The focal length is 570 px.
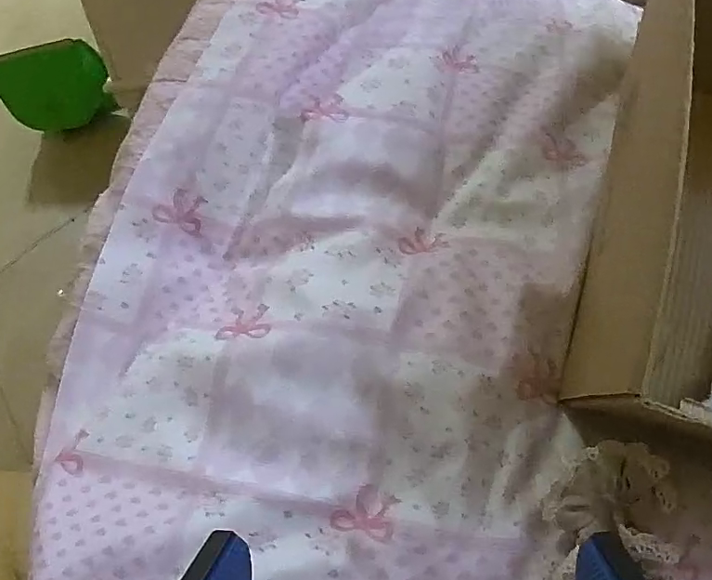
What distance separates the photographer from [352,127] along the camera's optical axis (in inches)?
11.12

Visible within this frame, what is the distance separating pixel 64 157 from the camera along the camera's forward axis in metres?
1.009

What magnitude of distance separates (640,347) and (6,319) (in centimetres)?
96.6

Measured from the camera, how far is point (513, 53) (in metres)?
0.322

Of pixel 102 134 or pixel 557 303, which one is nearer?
pixel 557 303

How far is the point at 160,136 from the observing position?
27.5 centimetres

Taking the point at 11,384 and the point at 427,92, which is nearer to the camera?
the point at 427,92

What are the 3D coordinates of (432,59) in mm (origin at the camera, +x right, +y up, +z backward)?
(40, 134, -309)

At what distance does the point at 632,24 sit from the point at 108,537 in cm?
44.1

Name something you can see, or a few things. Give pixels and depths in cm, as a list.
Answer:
- pink bedspread [346,273]: 24.1 cm
- open cardboard box [642,200]: 16.7 cm
- green bin [47,85]: 89.6 cm

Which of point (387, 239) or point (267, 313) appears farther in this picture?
point (387, 239)

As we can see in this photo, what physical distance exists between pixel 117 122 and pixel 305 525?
1.056 m

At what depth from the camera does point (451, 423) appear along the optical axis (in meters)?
0.203

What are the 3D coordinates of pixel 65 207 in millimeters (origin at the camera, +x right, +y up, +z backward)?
(-527, 166, -941)

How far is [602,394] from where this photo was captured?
15.7 centimetres

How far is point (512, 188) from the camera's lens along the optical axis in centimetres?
26.9

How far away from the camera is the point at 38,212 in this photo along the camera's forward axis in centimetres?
94.4

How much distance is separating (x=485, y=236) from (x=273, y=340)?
106 mm
